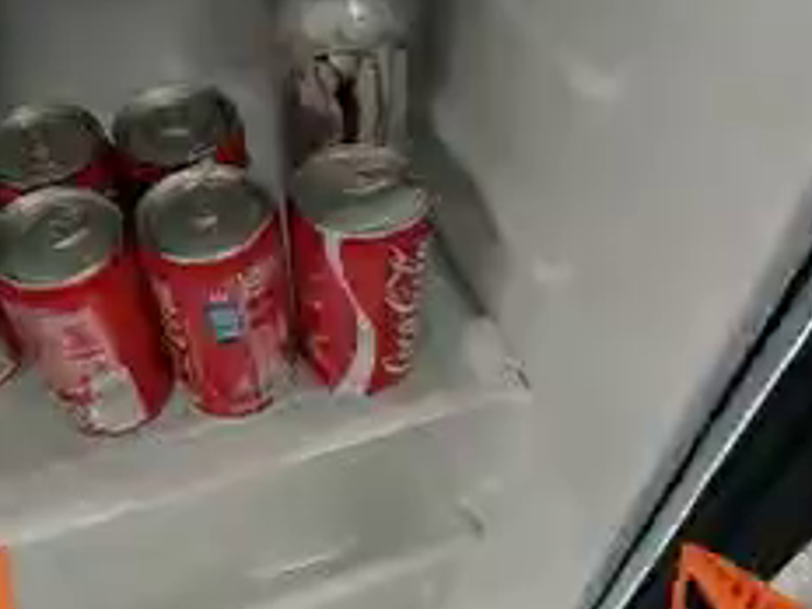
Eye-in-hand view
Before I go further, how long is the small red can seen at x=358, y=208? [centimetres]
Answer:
10.9 centimeters
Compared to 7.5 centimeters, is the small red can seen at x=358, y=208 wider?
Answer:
nope
